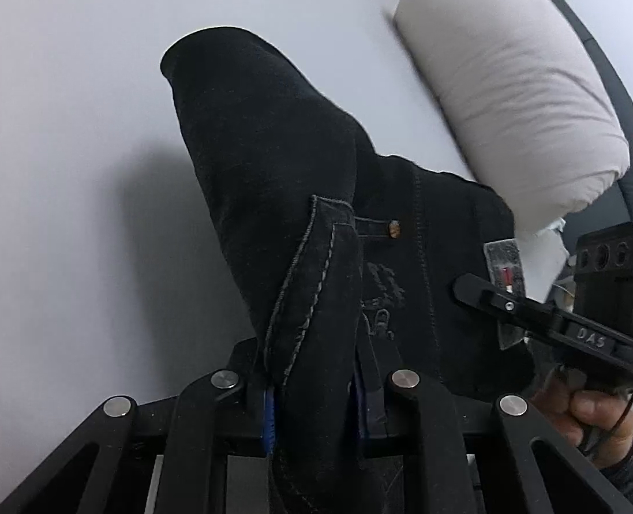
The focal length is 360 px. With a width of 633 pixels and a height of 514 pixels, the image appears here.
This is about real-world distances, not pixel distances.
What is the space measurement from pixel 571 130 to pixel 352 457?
2.503ft

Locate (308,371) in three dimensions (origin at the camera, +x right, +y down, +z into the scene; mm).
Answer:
(-2, 29, 86)

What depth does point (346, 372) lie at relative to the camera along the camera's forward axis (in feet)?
0.29

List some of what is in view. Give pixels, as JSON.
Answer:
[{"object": "beige bolster pillow", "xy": [510, 96]}, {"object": "white bed", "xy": [8, 78]}]

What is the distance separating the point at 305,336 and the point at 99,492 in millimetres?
61

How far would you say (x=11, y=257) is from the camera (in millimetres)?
124

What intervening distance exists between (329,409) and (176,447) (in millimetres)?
40

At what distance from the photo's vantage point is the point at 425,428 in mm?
65

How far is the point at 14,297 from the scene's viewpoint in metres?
0.12

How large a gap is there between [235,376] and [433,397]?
4.7cm

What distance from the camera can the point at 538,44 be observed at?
0.56 m

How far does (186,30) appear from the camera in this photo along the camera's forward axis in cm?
24.7

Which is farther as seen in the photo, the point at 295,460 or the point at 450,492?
the point at 295,460

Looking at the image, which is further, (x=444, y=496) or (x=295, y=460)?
(x=295, y=460)

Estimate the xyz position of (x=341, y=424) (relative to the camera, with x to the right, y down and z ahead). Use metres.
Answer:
(0.006, 0.043, 0.084)

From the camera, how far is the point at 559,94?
1.828 ft

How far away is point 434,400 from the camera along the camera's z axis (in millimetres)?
73
